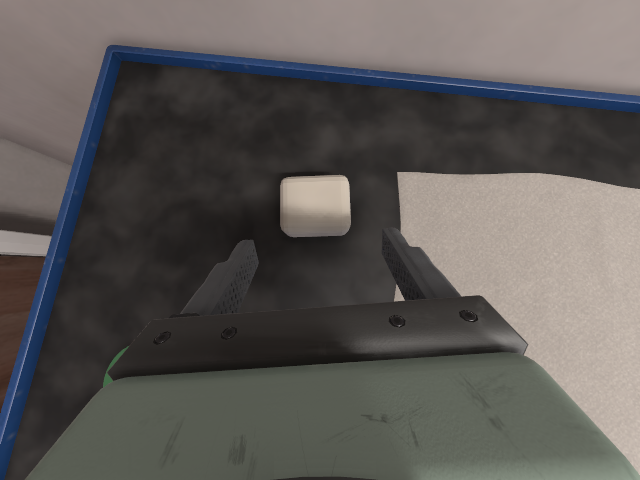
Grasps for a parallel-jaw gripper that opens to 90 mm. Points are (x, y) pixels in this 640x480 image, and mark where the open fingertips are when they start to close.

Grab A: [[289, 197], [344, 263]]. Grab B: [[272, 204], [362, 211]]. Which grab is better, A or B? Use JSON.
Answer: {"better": "B", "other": "finger_hits_object"}

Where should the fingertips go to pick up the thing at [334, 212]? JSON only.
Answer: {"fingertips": [[274, 211], [360, 209]]}

